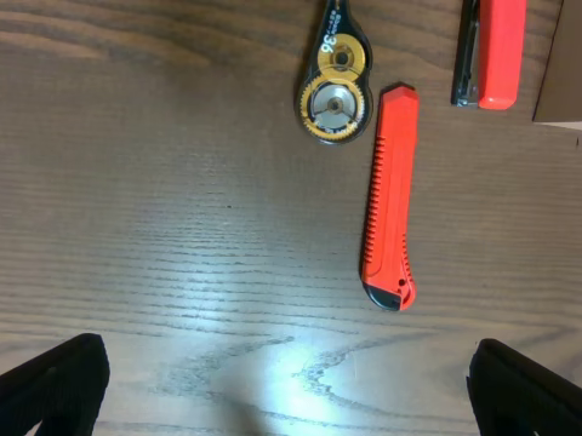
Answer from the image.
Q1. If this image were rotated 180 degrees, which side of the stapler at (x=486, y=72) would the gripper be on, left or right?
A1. right

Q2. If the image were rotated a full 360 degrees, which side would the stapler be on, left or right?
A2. right

